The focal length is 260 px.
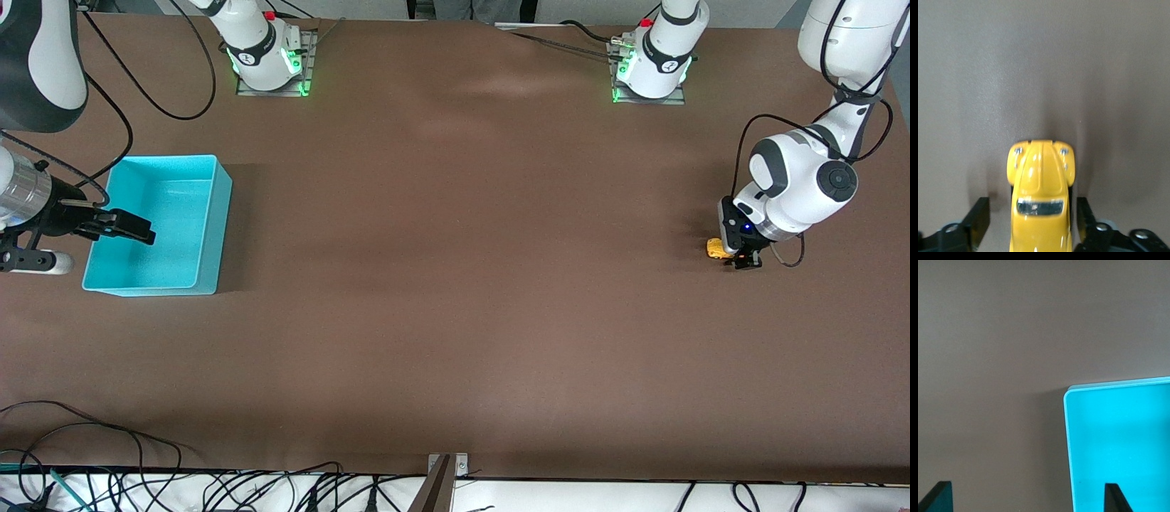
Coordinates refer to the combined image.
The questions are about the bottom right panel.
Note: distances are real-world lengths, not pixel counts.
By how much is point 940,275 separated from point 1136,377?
39.7 cm

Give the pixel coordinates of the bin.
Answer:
(1070, 433)

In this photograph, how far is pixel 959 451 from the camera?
51.6 centimetres

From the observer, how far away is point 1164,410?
482 millimetres

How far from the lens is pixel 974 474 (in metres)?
0.522

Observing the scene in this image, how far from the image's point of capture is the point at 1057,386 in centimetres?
48.7

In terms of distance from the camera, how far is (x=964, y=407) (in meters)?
0.501

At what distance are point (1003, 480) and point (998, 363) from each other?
23.7 cm

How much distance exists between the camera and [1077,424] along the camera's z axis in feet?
1.626

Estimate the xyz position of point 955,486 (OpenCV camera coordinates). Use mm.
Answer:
(-183, 207, 528)

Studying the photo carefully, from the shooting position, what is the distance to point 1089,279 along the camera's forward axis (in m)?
0.455

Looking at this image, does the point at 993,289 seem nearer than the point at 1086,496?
Yes

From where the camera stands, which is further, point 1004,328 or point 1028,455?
point 1028,455

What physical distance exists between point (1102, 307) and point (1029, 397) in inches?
8.31

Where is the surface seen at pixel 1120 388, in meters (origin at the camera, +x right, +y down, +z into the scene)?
(0.143, 0.005, 0.481)

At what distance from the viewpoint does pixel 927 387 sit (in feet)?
1.637

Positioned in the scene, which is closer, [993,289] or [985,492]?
[993,289]

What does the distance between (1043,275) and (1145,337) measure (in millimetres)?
211
